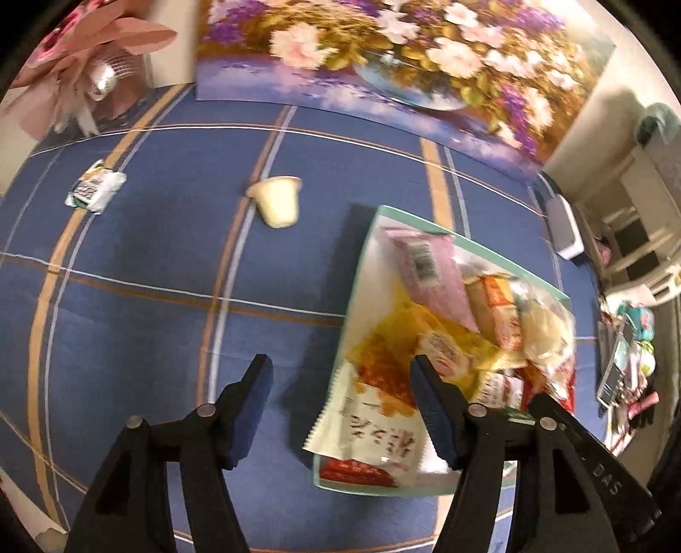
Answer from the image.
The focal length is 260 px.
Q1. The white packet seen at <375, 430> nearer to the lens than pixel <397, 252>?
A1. Yes.

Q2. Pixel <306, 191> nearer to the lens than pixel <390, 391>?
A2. No.

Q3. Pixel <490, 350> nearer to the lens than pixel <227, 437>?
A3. No.

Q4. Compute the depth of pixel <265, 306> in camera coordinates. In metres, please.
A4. Maybe 0.199 m.

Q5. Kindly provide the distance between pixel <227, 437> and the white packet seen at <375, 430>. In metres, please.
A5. The distance is about 0.117 m.

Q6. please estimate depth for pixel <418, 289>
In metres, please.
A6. 0.199 m.

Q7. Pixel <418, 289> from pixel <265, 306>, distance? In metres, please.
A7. Looks like 0.121 m.

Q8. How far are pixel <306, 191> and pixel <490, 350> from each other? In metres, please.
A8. Best guess: 0.222 m.

